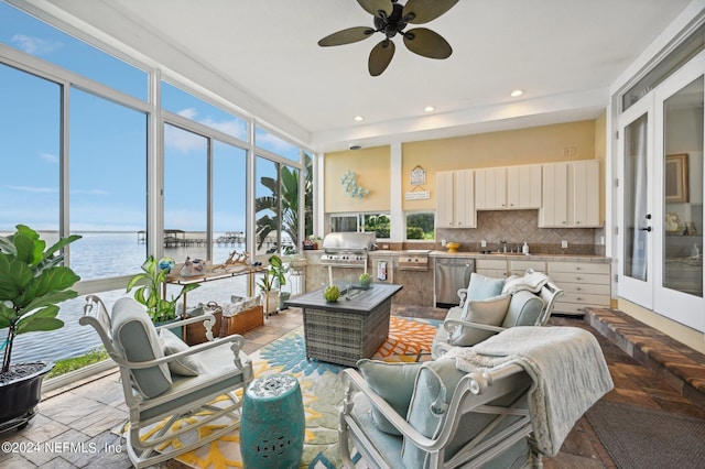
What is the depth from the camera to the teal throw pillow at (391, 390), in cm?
112.6
